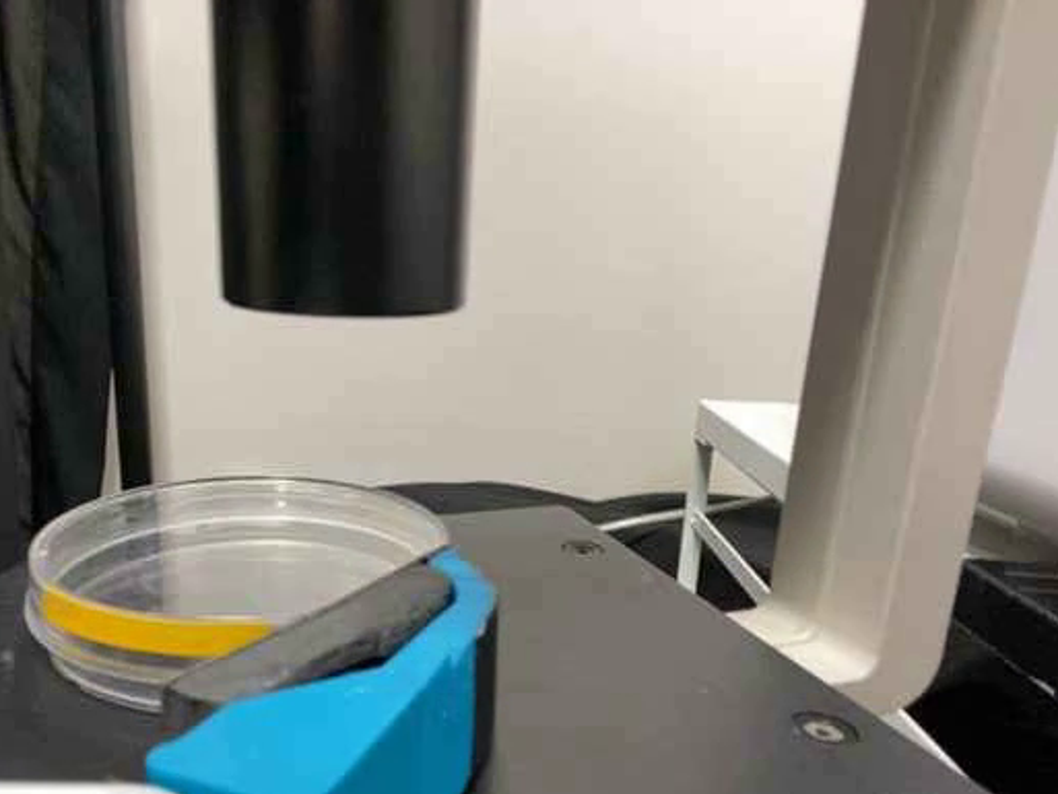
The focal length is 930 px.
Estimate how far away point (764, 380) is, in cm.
94.6
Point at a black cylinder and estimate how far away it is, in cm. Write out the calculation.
Position in the image: (345, 93)
Edge pixels: (219, 157), (467, 157)
Span in the image = 467 - 219 = 248 px
Physical span ≈ 4.0 cm
Depth = focal length * physical span / span in the image = 930 * 4.0 / 248 = 15.0 cm
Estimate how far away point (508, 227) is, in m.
0.888
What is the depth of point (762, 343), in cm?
93.5
